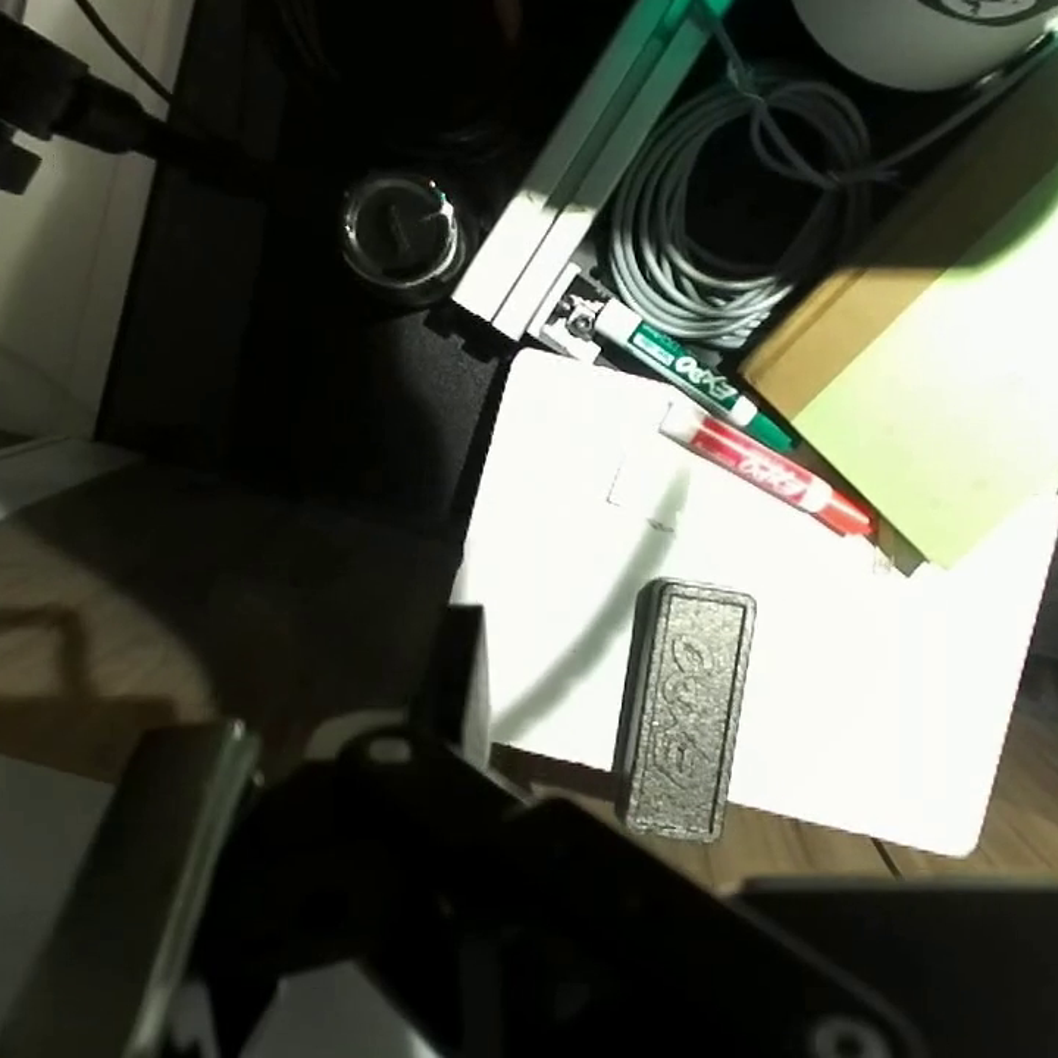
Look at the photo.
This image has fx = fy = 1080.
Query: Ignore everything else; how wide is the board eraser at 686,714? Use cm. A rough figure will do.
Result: Maybe 6 centimeters.
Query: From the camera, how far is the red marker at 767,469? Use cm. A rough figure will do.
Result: 56 centimeters from the camera.
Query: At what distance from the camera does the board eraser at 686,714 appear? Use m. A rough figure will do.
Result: Roughly 0.55 meters from the viewpoint.
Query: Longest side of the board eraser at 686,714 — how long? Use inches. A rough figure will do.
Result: close to 5 inches
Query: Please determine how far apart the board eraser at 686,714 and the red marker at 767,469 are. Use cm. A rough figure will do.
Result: 13 centimeters
